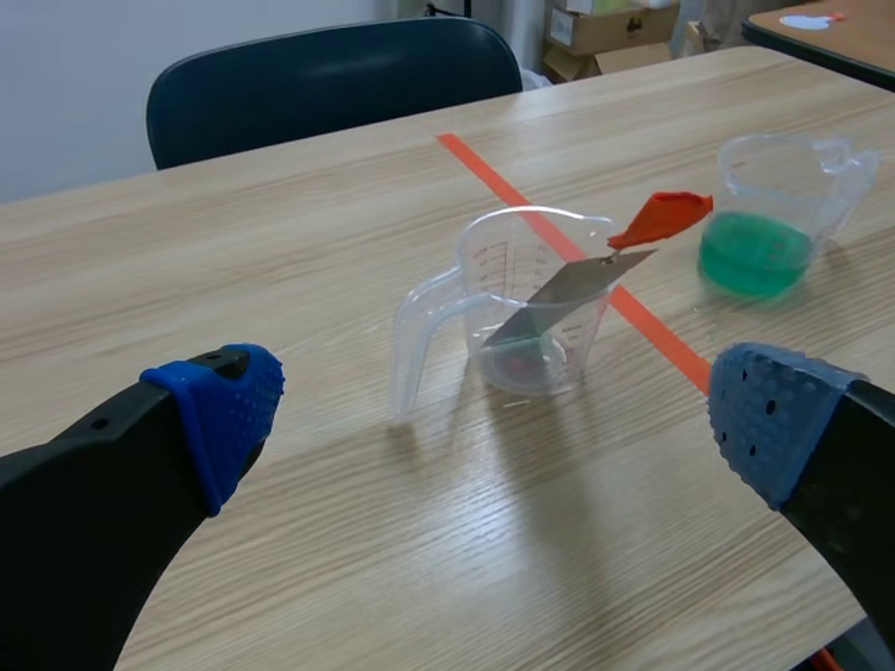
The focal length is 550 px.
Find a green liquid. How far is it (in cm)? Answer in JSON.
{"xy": [753, 255], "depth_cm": 37.7}
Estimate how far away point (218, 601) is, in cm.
25.4
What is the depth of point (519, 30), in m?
2.342
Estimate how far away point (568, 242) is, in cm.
33.1
